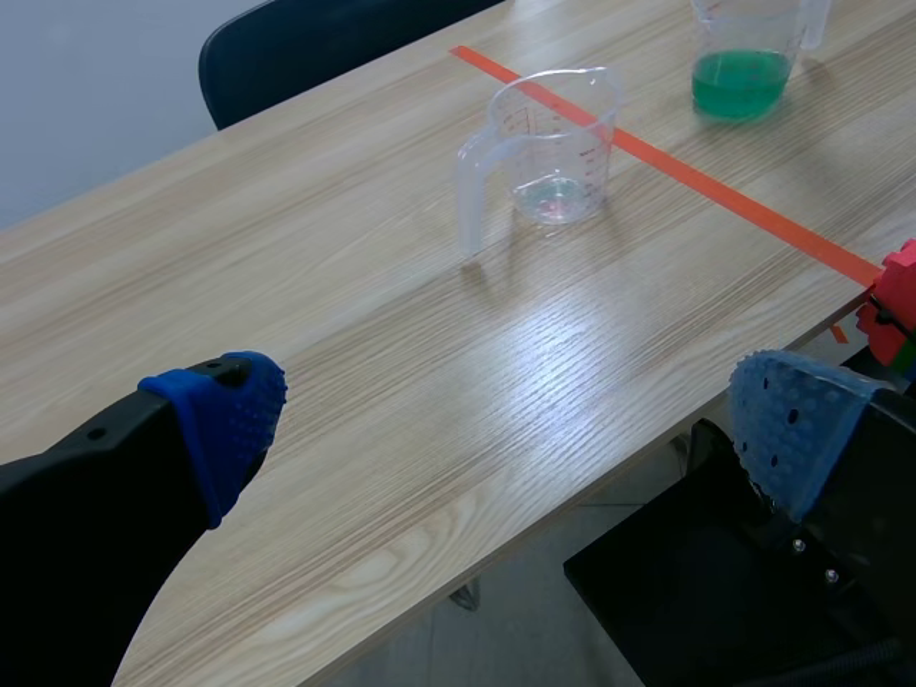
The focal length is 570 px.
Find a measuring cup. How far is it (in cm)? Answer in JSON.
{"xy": [554, 158], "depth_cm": 38.7}
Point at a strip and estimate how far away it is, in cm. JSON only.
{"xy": [803, 239], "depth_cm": 38.5}
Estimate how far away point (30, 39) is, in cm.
72.1
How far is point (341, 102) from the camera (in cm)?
63.4
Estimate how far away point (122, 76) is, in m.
0.84
